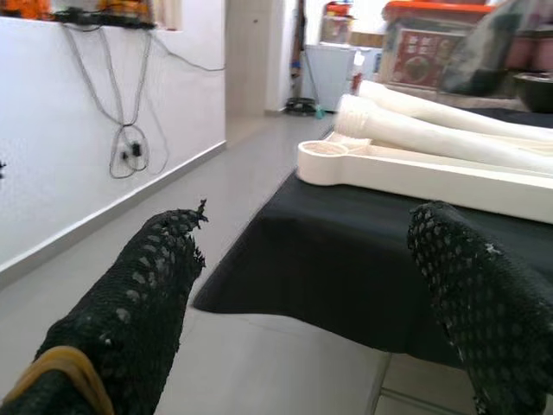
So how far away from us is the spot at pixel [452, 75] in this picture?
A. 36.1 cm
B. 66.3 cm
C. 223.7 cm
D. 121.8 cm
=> D
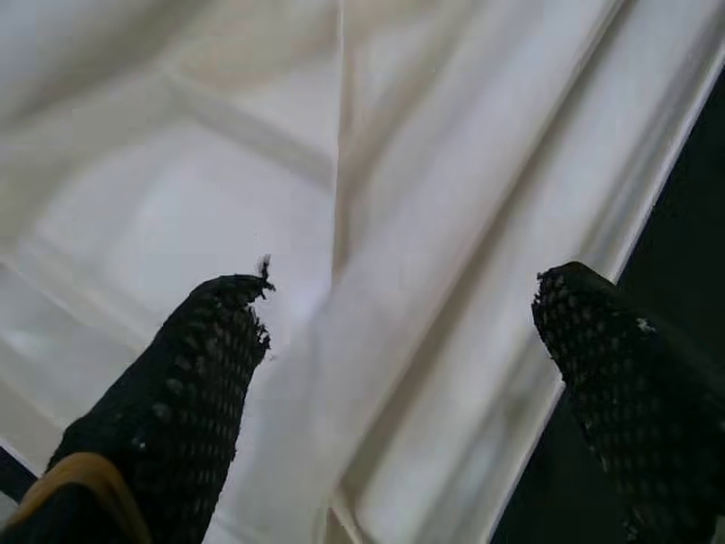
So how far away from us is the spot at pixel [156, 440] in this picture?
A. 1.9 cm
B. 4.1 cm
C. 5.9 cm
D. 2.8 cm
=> C
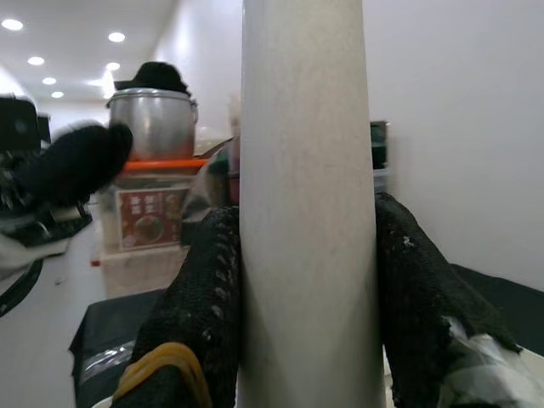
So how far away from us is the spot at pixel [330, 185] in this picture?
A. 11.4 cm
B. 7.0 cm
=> B
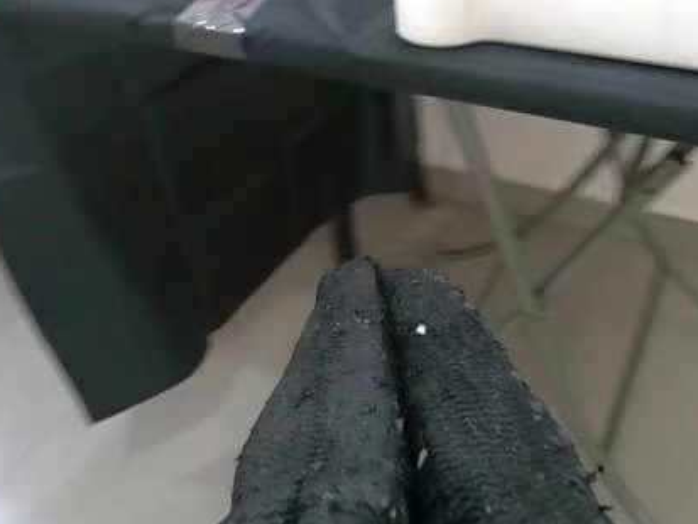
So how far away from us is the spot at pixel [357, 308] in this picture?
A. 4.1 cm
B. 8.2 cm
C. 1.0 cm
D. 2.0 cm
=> B
